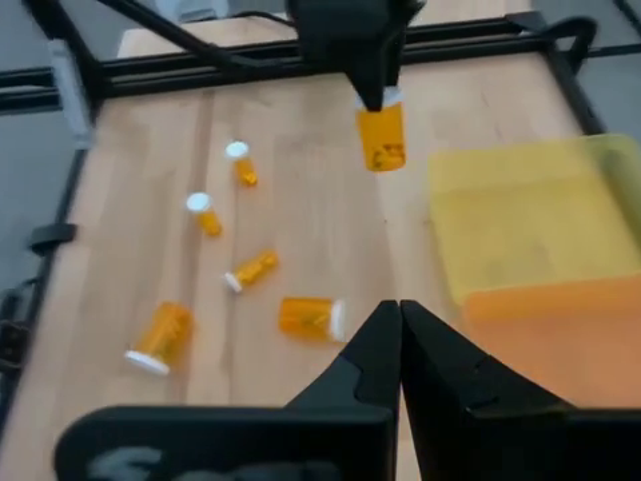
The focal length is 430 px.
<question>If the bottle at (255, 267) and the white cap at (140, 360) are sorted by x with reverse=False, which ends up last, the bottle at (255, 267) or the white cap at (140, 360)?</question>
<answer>the bottle</answer>
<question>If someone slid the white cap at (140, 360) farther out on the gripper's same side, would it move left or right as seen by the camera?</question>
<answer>left</answer>
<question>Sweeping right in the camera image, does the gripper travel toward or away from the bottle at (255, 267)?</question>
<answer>away from</answer>
